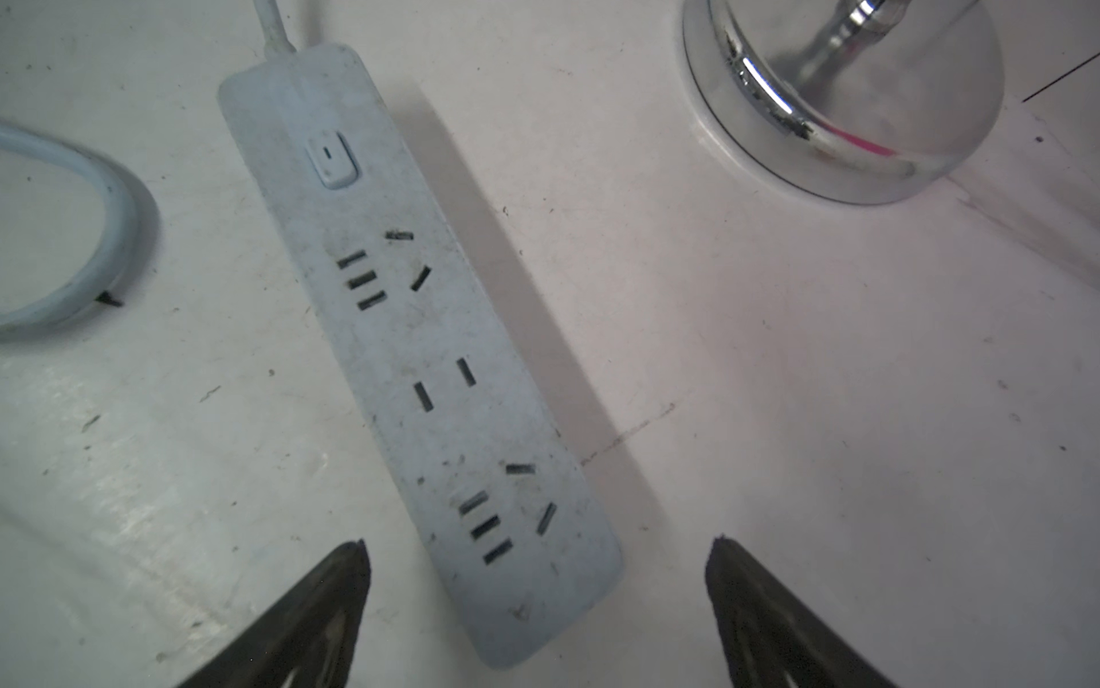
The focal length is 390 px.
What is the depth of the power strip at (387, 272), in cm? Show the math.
True size ≈ 16.5 cm
Opposite edges: (281, 57), (563, 628)
Apparent size = sqrt((563 - 281)^2 + (628 - 57)^2) = 637 px
Distance from the camera = focal length * true size / apparent size = 390 * 16.5 / 637 = 10.1 cm
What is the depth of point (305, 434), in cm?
12.2
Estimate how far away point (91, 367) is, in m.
0.12
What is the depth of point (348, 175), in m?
0.11
